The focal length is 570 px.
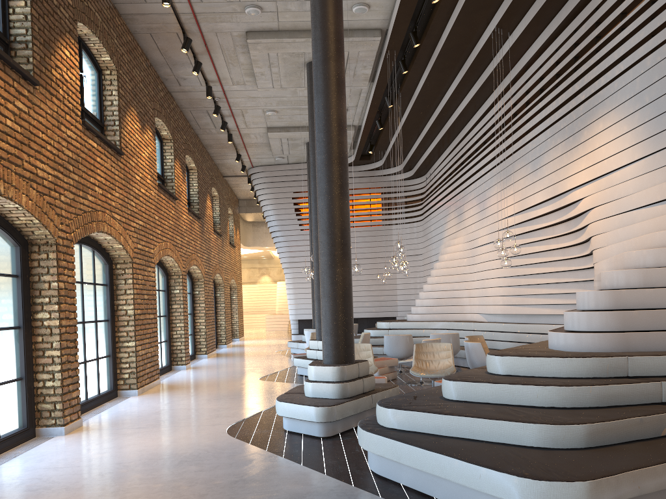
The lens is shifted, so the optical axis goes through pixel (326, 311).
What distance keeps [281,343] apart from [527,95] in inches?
536

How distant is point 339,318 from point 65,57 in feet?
15.1

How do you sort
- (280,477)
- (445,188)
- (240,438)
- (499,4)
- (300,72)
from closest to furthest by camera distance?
(280,477) < (240,438) < (499,4) < (300,72) < (445,188)

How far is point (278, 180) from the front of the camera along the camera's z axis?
1928cm

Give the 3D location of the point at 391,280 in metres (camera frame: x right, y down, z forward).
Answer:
(2.16, -1.03, 18.91)

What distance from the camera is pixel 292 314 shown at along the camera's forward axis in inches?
783

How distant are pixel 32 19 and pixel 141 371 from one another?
17.9 ft

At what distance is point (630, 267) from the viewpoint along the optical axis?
5.39 meters

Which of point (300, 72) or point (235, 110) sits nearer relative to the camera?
point (300, 72)

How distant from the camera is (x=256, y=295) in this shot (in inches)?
1496

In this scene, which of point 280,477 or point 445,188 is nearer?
point 280,477

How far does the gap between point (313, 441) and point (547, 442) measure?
2643 millimetres

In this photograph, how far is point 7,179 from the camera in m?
5.49

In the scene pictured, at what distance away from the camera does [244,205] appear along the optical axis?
25.3 m

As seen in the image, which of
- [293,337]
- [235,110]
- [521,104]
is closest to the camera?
[521,104]

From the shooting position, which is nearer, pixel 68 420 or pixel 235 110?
pixel 68 420

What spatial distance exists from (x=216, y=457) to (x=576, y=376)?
3.22 metres

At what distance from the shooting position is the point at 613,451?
373 cm

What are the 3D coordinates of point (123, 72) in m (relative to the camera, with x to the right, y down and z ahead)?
(-3.27, -3.87, 9.27)

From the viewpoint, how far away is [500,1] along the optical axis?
8.45m

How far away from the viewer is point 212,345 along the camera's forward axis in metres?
17.0

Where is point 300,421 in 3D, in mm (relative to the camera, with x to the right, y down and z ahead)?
(-274, 1182, 6163)

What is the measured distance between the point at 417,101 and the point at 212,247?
793 centimetres
